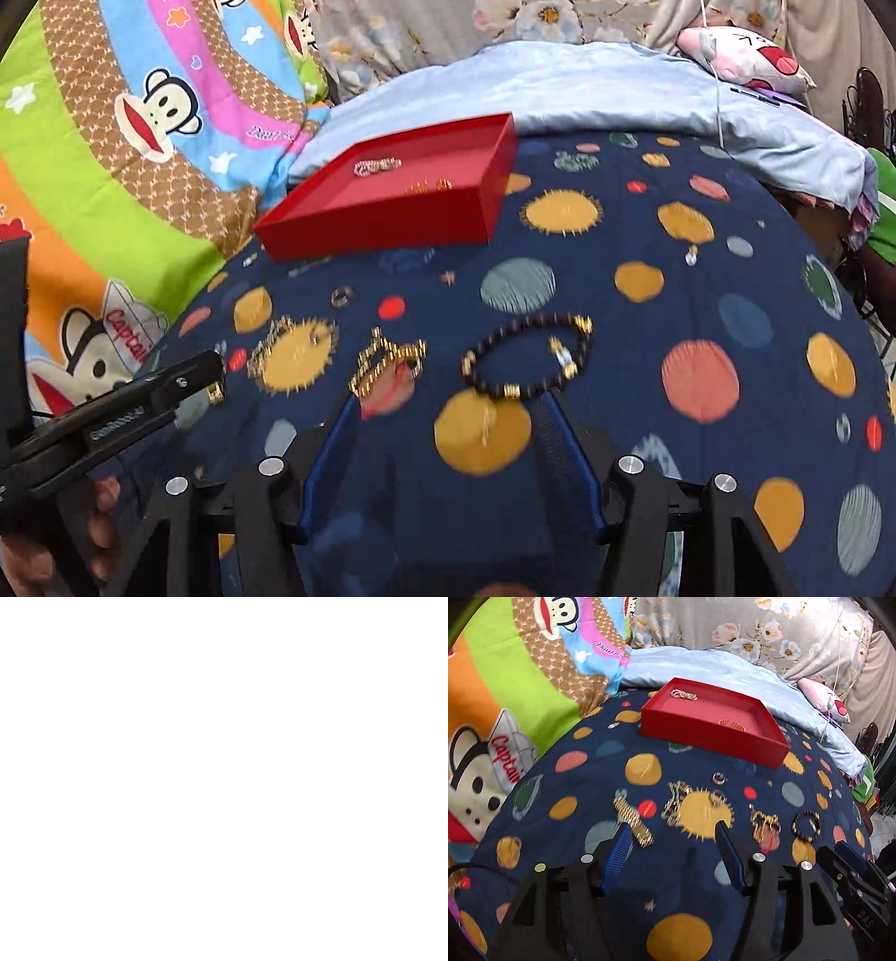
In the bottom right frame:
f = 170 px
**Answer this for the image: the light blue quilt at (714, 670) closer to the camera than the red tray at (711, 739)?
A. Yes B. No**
B

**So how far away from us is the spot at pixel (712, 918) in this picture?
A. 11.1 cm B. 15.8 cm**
A

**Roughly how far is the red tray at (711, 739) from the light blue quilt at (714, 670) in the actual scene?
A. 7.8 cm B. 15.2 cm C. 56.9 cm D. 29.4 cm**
C

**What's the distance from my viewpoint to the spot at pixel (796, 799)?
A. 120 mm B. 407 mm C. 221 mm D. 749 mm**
C

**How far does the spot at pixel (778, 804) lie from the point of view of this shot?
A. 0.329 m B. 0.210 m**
B

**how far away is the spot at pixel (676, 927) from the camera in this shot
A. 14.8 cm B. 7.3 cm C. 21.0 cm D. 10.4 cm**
D

